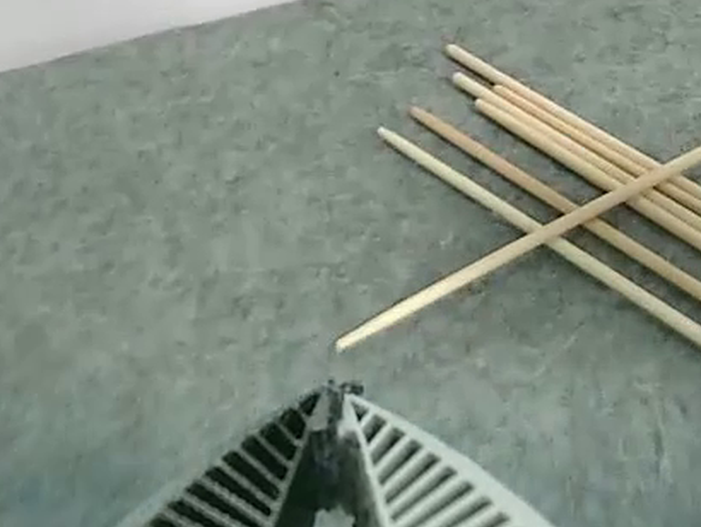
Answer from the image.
Seen from the camera, which is farther off, the point at (524, 401) or the grey carpet near (77, 252)?
the grey carpet near (77, 252)
Distance between the grey carpet near (77, 252) and the point at (144, 53) please
13.6 cm
Depth estimate for the point at (72, 98), please.
43.3 cm
Estimate how far the point at (62, 324) lies from the point at (520, 399) in the physical scene.
20.1 cm
camera to the point at (144, 53) distance pls
44.1 cm
Is the point at (520, 399) in excess of 20 cm from the lens?
yep
Estimate the distance from the camera to the point at (411, 522).
9.2 cm
What is the Euclidean distance between the point at (72, 98) and the point at (411, 522)?
39.7 cm
